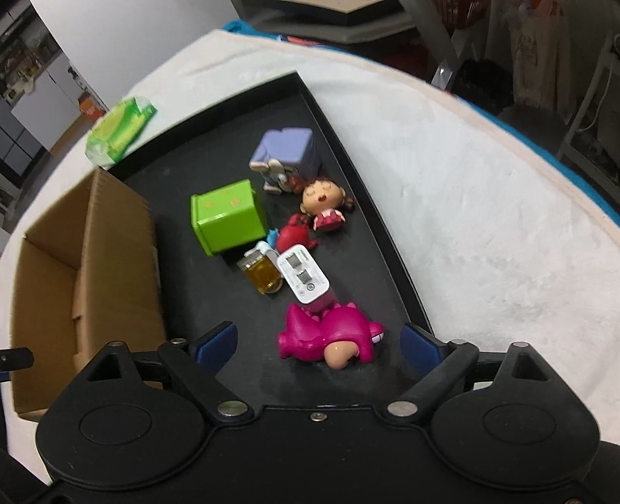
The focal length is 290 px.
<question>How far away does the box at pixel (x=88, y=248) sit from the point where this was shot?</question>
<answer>152 mm</answer>
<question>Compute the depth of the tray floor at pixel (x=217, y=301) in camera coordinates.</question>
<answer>218 mm</answer>
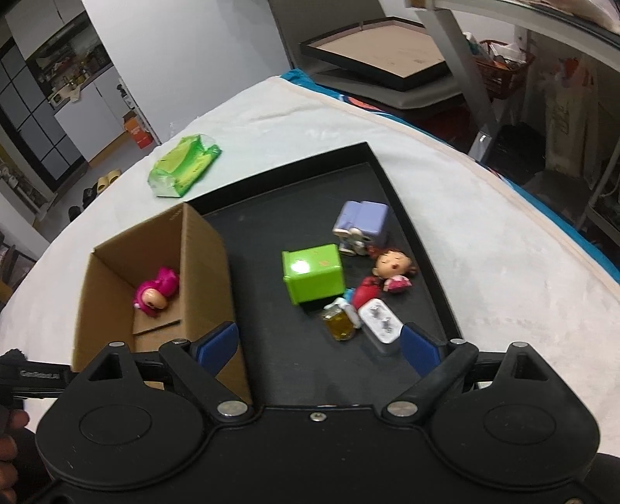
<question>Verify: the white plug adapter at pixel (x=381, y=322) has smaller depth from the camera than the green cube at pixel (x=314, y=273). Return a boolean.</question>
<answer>true</answer>
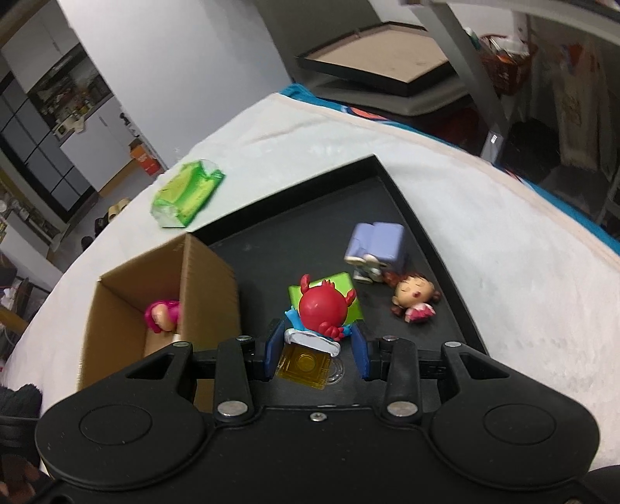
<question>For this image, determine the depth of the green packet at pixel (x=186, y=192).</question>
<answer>467 mm</answer>
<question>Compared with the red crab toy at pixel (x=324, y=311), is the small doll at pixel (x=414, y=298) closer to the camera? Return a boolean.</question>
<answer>false</answer>
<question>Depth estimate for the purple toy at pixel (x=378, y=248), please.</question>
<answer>236 mm</answer>
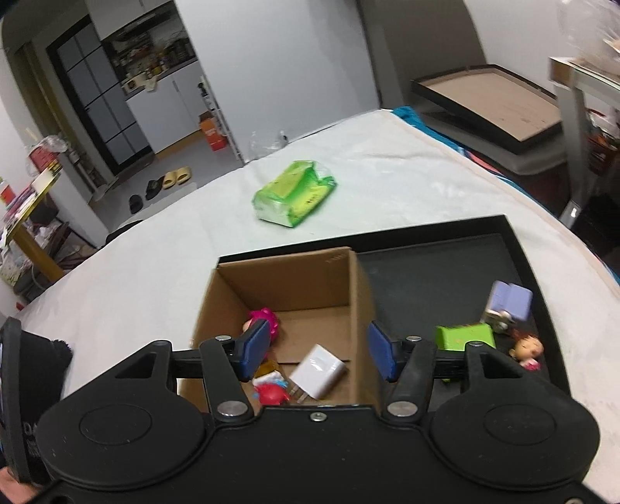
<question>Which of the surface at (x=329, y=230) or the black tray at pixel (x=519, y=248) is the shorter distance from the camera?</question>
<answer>the black tray at pixel (x=519, y=248)</answer>
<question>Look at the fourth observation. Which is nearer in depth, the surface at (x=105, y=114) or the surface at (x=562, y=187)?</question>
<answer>the surface at (x=562, y=187)</answer>
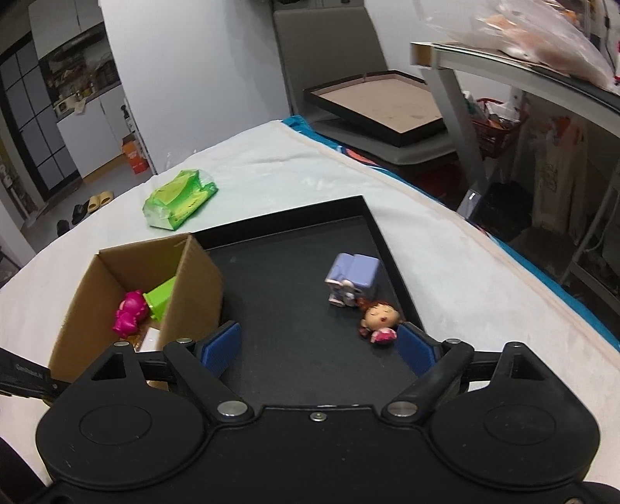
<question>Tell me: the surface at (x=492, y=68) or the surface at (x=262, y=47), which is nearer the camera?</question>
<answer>the surface at (x=492, y=68)</answer>
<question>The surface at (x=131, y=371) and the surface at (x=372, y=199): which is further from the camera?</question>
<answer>the surface at (x=372, y=199)</answer>
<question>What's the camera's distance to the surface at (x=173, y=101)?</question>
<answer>1220 mm</answer>
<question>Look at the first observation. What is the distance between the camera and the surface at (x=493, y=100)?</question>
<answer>489 mm</answer>
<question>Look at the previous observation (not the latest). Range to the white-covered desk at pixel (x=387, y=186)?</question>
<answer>470 mm</answer>
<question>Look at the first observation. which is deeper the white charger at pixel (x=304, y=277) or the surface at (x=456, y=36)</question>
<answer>the surface at (x=456, y=36)</answer>
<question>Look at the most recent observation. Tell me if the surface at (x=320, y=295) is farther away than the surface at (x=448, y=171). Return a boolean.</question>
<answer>false</answer>
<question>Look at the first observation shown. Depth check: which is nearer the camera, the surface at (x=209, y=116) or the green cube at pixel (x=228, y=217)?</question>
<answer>the green cube at pixel (x=228, y=217)</answer>
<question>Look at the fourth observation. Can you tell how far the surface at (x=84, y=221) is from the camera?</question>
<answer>1330 mm</answer>
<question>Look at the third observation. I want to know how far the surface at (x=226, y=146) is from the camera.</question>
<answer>566 mm</answer>
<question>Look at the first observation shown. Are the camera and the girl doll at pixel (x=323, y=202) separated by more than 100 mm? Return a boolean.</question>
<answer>true</answer>
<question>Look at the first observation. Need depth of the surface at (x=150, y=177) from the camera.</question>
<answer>301 mm</answer>
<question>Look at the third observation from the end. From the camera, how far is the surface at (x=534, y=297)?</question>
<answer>197 mm</answer>
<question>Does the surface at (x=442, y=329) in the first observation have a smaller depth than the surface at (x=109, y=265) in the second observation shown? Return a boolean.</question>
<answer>true</answer>
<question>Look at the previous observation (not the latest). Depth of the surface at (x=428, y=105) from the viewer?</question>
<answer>687 mm</answer>
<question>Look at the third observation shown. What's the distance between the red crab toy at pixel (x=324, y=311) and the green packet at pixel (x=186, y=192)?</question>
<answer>436 mm</answer>
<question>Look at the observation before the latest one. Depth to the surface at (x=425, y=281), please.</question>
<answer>323 mm</answer>
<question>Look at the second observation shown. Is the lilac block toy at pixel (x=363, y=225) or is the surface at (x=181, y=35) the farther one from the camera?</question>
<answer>the surface at (x=181, y=35)</answer>
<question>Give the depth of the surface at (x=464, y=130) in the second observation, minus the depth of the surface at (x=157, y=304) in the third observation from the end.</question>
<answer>384 mm</answer>
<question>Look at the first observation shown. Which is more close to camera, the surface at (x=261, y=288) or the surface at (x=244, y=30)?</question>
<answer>the surface at (x=261, y=288)</answer>
